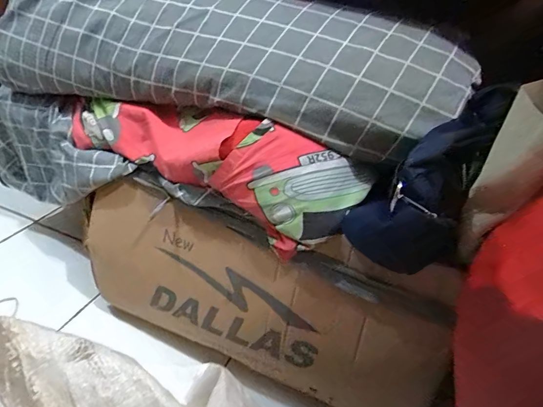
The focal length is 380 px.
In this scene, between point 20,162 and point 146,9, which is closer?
point 146,9

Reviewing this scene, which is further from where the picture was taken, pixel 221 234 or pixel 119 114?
pixel 119 114

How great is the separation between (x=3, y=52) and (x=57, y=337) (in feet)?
1.993

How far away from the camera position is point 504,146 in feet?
1.230

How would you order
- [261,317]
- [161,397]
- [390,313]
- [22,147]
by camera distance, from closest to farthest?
[161,397] → [390,313] → [261,317] → [22,147]

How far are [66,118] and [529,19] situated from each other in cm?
69.5

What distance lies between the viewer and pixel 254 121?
49.5 centimetres

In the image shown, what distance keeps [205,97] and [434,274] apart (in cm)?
37.7

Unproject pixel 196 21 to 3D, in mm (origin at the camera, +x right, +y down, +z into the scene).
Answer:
(-109, -265, 552)

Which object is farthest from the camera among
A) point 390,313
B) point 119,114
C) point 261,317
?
point 119,114

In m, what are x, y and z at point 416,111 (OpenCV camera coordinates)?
(0.170, -0.107, 0.444)

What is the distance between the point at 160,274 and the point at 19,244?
0.458 metres

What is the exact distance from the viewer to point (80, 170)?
648 mm

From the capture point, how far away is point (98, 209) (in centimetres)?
65.2

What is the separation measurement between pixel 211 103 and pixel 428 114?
0.292 metres

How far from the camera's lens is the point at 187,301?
0.606m

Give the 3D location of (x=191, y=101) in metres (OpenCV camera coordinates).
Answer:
(-0.118, -0.151, 0.558)

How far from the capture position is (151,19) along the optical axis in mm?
577

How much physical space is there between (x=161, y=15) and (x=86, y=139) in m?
0.246

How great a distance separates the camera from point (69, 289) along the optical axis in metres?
0.774

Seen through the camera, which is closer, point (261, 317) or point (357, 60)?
point (357, 60)

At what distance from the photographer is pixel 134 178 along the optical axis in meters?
0.622

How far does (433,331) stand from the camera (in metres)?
0.451
